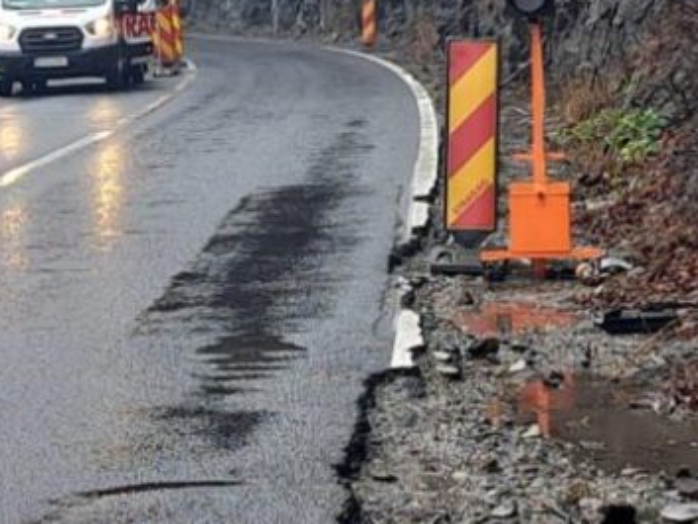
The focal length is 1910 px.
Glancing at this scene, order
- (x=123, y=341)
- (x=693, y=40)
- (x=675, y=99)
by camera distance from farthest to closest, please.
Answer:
(x=675, y=99)
(x=693, y=40)
(x=123, y=341)

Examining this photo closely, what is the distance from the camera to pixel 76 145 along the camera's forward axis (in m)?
21.1

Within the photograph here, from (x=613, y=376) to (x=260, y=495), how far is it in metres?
2.54

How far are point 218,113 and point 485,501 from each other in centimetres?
1905

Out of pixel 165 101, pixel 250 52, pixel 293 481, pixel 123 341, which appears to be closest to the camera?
pixel 293 481

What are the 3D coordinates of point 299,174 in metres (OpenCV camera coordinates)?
(-0.45, -0.79, 17.39)

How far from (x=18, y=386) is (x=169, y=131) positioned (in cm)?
1417

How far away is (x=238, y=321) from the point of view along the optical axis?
10.2 m

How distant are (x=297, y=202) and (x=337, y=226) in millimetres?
1500

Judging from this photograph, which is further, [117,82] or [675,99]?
[117,82]

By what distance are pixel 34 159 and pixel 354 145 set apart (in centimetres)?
334

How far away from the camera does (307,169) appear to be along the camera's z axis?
704 inches

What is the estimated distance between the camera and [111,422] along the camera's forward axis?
25.8 ft

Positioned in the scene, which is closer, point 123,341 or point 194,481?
point 194,481

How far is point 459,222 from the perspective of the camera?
12.0 m

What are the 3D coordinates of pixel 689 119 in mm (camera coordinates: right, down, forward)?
(2391, -1002, 13492)

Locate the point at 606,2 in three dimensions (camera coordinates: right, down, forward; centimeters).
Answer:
(303, -306, 2258)

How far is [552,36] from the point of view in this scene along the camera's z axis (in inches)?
1027

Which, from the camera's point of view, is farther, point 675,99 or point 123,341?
point 675,99

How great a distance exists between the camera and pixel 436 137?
2050cm

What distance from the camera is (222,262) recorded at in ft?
40.3

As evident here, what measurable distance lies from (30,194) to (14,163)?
3.04m

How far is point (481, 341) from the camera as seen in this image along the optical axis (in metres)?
9.35
